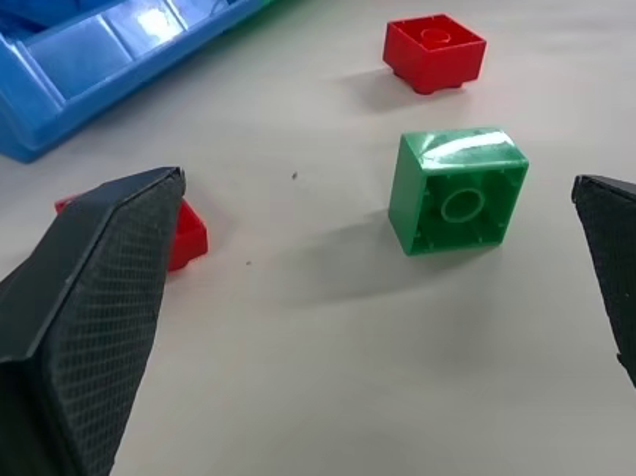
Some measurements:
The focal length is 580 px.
If the green block at [459, 177] and the red block at [430, 50] were towed in a line straight toward the camera, would the green block at [459, 177] be in front? Return JSON.
Answer:
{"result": "yes"}
Suppose the red block at [430, 50] gets bumped rightward in the photo. Does that move it toward the centre? Return JSON.
Answer:
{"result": "no"}
